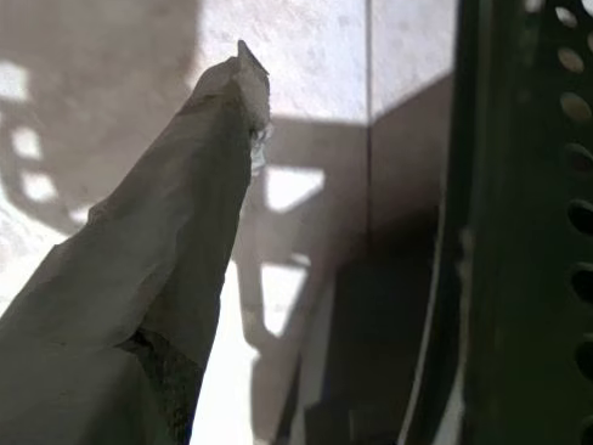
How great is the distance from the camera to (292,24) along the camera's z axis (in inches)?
18.80

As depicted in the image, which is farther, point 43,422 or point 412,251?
point 412,251

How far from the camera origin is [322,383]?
0.47 m

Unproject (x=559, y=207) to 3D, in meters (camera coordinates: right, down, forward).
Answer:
(0.103, -0.006, 0.297)

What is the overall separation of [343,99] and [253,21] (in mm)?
78

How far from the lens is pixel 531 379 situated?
252 mm

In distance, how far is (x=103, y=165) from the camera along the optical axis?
59.2 cm

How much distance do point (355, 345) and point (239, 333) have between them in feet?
0.89

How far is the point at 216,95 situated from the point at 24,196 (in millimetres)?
541

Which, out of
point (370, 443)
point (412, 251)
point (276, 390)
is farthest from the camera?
point (276, 390)

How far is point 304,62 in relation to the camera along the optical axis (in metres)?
0.50

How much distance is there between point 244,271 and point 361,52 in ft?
0.81

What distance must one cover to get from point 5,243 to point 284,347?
9.97 inches

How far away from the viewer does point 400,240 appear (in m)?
0.58

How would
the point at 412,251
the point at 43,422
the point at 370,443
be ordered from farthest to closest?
the point at 412,251, the point at 370,443, the point at 43,422

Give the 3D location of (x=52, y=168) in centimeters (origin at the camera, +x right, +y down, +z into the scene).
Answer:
(-17.3, -4.0, 60.1)

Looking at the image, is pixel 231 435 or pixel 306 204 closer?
pixel 306 204

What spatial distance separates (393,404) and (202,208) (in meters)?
0.32

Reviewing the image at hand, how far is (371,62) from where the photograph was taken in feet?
1.61

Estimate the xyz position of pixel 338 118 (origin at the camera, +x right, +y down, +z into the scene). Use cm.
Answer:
(2.8, -7.0, 52.9)

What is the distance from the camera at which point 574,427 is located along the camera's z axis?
9.57 inches

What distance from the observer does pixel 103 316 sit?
84 millimetres

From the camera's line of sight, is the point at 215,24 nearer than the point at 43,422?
No
